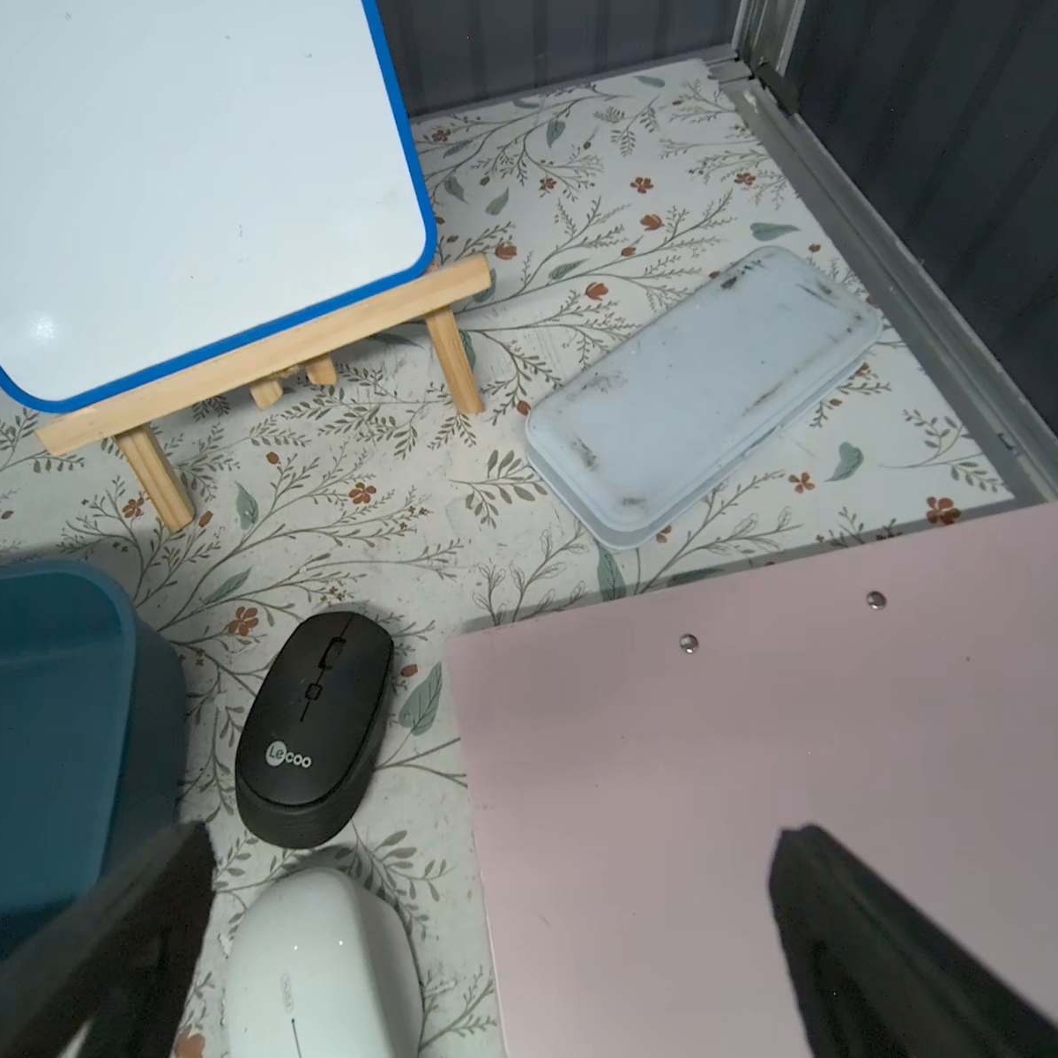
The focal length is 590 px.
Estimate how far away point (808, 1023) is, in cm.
8.4
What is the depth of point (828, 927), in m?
0.076
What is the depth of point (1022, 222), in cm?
37.0
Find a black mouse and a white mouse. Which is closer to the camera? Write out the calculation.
Black mouse: pixel (315, 725), depth ≈ 26.0 cm
White mouse: pixel (321, 989), depth ≈ 21.5 cm
Depths: 21.5 < 26.0
Closer to the camera: white mouse
